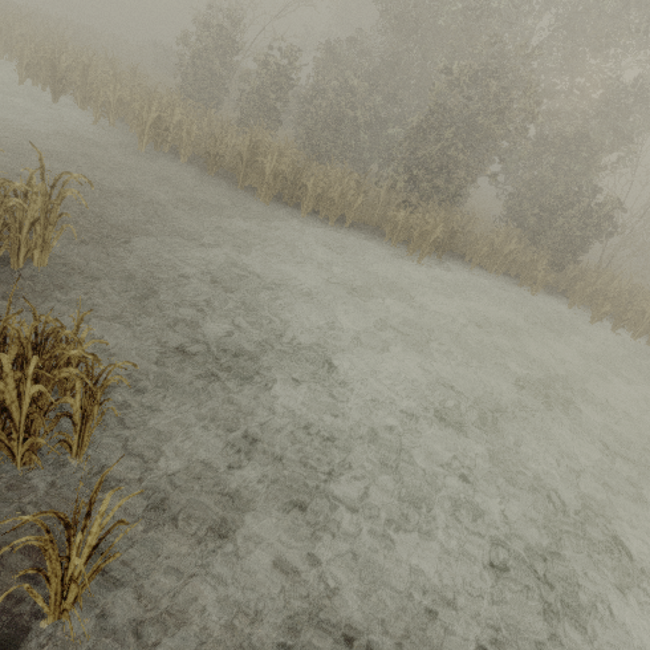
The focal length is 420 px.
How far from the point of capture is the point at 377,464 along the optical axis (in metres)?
5.99

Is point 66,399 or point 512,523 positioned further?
point 512,523

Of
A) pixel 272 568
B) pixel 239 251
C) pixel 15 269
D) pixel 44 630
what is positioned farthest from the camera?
pixel 239 251

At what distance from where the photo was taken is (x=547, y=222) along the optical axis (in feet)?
60.0

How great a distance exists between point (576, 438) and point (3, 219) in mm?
10699

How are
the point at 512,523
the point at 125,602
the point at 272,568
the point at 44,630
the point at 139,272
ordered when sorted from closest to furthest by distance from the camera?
the point at 44,630 < the point at 125,602 < the point at 272,568 < the point at 512,523 < the point at 139,272

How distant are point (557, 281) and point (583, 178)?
4890mm

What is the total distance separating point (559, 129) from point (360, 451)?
18100 mm

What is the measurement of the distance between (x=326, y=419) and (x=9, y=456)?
3.72 meters

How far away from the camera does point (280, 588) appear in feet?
13.8

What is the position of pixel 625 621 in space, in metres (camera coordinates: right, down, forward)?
(3.65, 3.57, 5.22)

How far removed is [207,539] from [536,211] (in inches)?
757

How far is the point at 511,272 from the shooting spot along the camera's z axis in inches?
697

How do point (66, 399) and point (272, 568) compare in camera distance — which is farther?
point (272, 568)

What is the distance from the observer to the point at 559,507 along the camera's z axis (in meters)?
6.56

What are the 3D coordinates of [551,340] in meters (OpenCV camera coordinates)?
(7.04, 0.45, 12.94)

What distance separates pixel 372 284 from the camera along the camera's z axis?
11640mm

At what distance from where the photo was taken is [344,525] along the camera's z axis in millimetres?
5001

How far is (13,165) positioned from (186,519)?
10.00 m

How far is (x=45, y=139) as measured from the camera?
12.4 m

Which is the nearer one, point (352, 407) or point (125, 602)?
point (125, 602)

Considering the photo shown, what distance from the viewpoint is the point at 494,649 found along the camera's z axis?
174 inches

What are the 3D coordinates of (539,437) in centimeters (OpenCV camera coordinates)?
(409, 211, 806)
